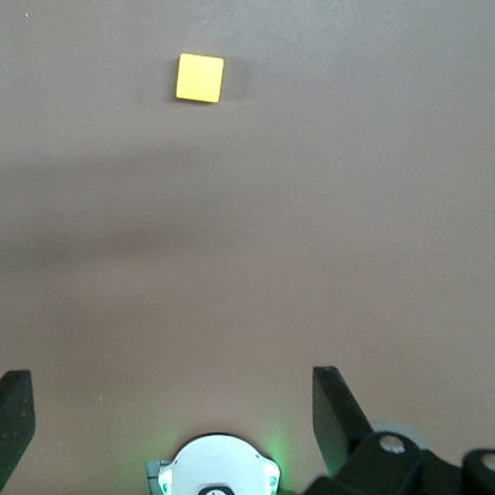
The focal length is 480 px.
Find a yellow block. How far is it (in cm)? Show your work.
Position in the image: (199, 76)
Endpoints: (197, 99), (202, 55)
Span in the image = √((202 - 197)² + (99 - 55)²) = 44 px
Physical span ≈ 5.1 cm
Distance from the camera = focal length × physical span / span in the image = 480 × 5.1 / 44 = 55.6 cm
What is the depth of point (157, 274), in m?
0.661
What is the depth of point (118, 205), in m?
0.636
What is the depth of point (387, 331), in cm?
67.9
